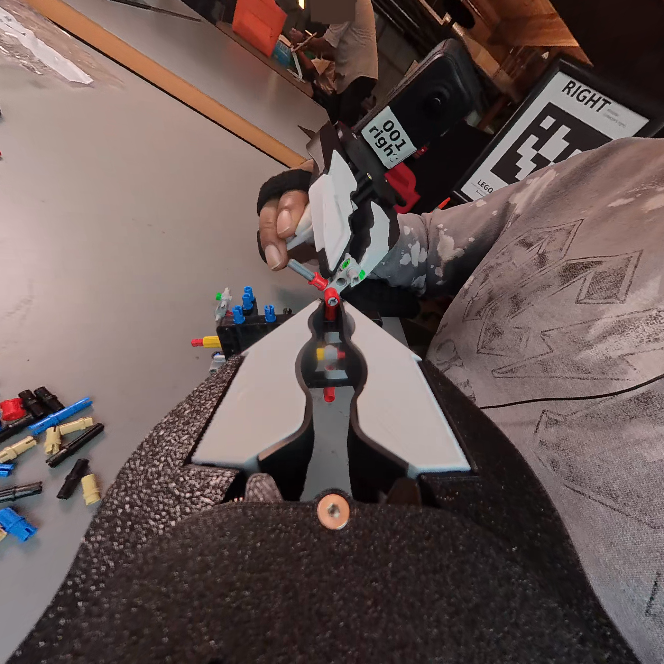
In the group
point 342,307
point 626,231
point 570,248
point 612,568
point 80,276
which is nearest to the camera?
point 342,307

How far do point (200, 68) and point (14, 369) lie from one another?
75.1 centimetres

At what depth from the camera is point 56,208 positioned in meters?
0.220

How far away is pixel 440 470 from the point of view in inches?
2.48

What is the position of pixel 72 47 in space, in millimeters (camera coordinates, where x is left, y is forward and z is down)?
(361, 387, -395)

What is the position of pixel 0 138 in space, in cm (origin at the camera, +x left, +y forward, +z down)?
(28.0, 23.5, -16.4)

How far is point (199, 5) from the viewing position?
2.643m

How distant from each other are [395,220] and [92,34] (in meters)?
0.610

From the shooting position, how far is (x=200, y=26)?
0.973 m

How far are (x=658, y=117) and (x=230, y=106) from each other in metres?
0.787

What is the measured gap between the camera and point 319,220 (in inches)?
6.05

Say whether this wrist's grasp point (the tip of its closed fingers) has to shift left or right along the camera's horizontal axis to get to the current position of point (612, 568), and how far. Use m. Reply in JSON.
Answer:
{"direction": "right", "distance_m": 0.160}

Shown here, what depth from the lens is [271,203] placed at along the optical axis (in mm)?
198

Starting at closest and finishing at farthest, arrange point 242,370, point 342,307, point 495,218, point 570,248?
point 242,370 < point 342,307 < point 570,248 < point 495,218

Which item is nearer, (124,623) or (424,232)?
(124,623)

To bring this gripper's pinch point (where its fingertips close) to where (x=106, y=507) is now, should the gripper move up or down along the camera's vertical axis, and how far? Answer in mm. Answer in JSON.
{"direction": "down", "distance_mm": 50}

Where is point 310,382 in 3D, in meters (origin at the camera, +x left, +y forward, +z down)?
(0.011, 0.136, 0.025)

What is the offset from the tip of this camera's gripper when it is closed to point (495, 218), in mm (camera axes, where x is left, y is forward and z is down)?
(-213, 209, -134)

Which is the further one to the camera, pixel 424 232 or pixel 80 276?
pixel 424 232

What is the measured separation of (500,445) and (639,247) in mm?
259

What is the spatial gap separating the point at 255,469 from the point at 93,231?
263 mm

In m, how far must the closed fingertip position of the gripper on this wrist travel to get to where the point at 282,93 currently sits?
1.170

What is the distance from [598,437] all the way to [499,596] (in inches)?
7.99

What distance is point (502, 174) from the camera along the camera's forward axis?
2.176ft

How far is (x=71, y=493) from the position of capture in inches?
4.90

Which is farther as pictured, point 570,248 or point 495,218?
point 495,218

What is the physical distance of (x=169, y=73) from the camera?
0.479 m
